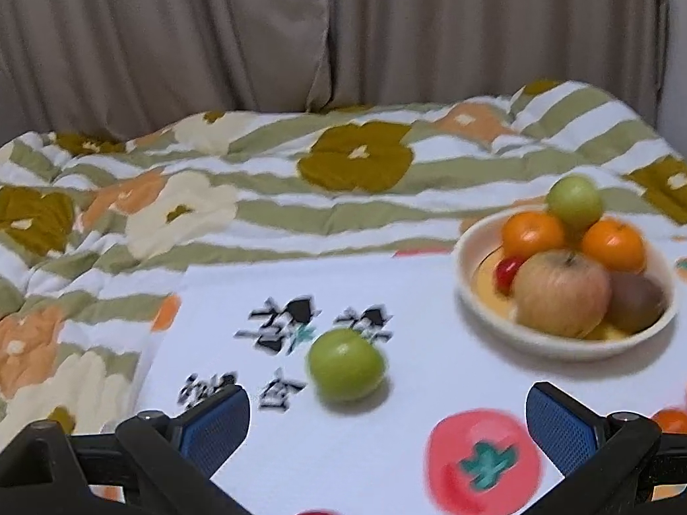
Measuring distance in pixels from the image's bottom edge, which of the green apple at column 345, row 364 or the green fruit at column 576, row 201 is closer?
the green apple

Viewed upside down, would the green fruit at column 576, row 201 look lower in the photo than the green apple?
yes

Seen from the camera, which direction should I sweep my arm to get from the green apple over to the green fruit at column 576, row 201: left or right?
right

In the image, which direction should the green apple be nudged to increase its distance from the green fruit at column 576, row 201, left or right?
left

